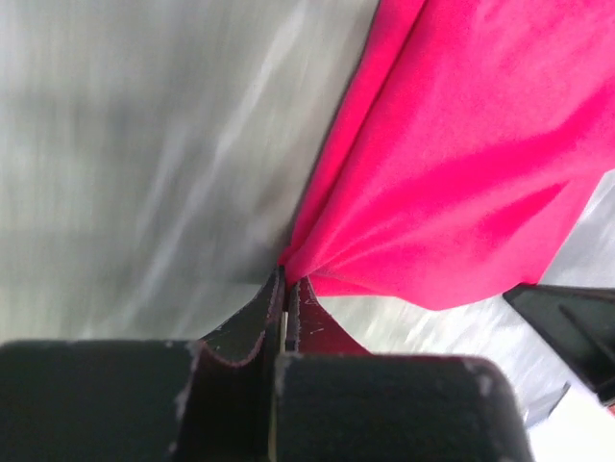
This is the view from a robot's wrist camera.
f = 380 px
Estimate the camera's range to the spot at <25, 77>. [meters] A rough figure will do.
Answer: 0.08m.
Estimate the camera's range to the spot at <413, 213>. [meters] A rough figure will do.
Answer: 0.16m.
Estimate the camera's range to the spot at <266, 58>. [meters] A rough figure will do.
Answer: 0.11m.
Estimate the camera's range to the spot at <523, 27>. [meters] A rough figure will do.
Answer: 0.15m.
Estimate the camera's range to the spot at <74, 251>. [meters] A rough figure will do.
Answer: 0.11m.
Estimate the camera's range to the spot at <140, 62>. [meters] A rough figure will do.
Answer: 0.09m.
